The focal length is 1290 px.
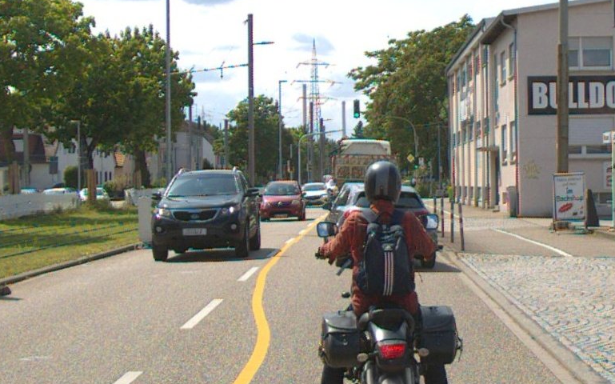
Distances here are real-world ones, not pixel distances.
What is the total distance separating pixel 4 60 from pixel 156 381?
1829 inches

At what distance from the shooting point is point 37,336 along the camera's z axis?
44.1ft

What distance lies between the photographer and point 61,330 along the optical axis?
45.5 feet

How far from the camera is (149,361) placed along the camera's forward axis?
1127 centimetres

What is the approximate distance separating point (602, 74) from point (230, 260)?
1107 inches

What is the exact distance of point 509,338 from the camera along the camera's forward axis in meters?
12.8

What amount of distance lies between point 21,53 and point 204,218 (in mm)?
35389

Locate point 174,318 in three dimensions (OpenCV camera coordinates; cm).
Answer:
(-146, 133, 1446)

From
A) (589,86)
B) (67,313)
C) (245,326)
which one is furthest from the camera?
(589,86)

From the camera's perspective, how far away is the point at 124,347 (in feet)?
40.2

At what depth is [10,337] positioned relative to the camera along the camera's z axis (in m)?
13.5

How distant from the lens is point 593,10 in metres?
48.8

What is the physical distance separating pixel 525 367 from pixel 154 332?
4224 millimetres

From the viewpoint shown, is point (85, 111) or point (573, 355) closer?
point (573, 355)

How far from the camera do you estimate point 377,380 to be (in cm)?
778

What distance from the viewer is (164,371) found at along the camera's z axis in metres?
10.5

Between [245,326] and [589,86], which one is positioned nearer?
[245,326]

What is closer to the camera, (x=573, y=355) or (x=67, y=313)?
(x=573, y=355)

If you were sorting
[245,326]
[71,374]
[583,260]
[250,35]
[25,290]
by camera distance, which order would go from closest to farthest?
1. [71,374]
2. [245,326]
3. [25,290]
4. [583,260]
5. [250,35]

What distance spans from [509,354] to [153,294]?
23.8ft

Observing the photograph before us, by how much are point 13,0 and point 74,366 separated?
50.9 m

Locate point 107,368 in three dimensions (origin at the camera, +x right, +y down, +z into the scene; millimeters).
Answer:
(-1645, 1392, 10836)

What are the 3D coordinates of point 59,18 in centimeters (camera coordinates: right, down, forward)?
(-1142, -762, 6061)
